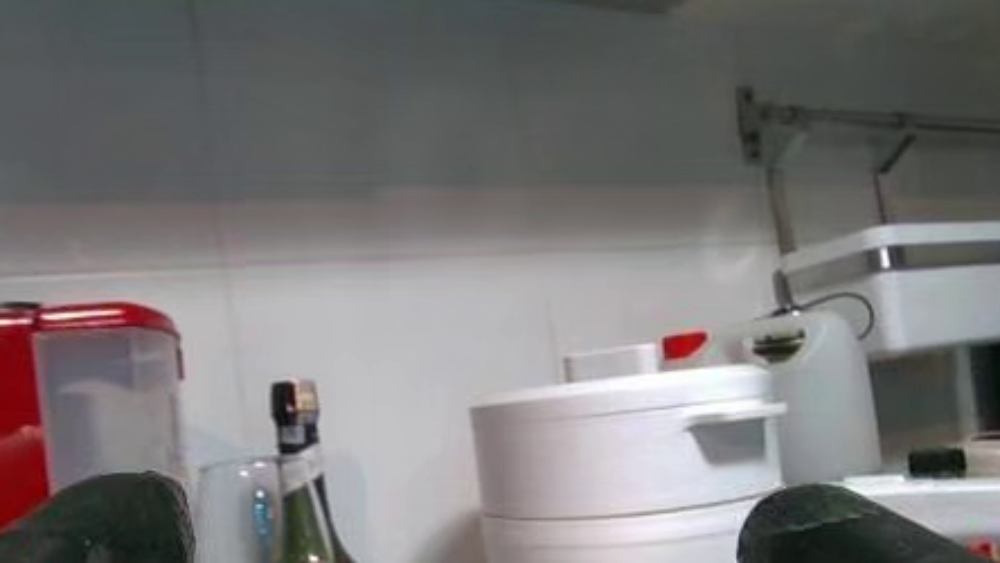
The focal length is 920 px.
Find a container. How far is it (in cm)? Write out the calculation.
Location: (926, 284)
Edges: (898, 223), (916, 353)
Size in the image = √((916 - 898)² + (353 - 223)²) = 131 px
True size ≈ 12.2 cm
Depth = focal length · true size / size in the image = 920 · 12.2 / 131 = 85.7 cm
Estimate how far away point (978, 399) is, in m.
1.07
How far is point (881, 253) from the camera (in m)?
0.84
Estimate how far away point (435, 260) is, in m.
0.78
